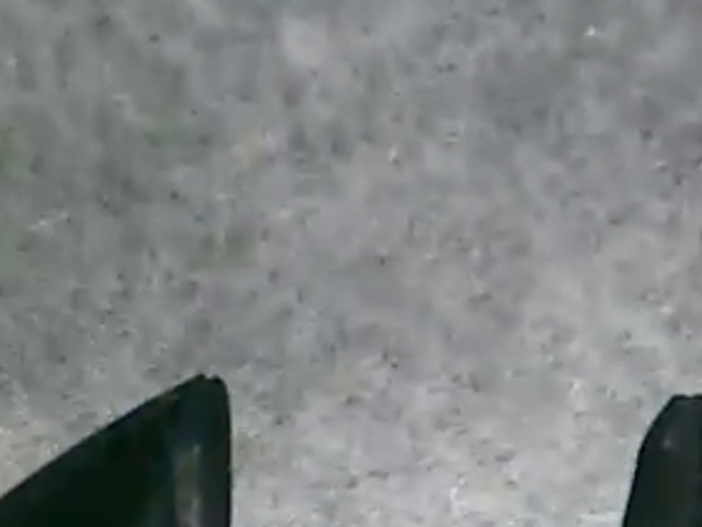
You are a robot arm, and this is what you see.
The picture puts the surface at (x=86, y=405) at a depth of 192 millimetres.
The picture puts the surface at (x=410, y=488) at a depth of 204 millimetres.
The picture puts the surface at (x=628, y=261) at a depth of 186 millimetres.
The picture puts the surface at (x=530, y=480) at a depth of 204 millimetres.
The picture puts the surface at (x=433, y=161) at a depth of 176 millimetres.
